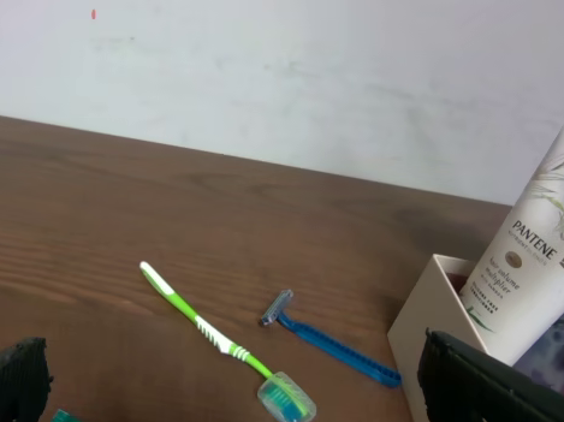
Camera-to-white tube at (548,233) range?
A) 85cm
B) 54cm
C) 35cm
D) 22cm
Answer: D)
How far do the fingertips need to slide left or right to match up with the white tube at (548,233)?
A) right 19cm
B) left 19cm
Answer: A)
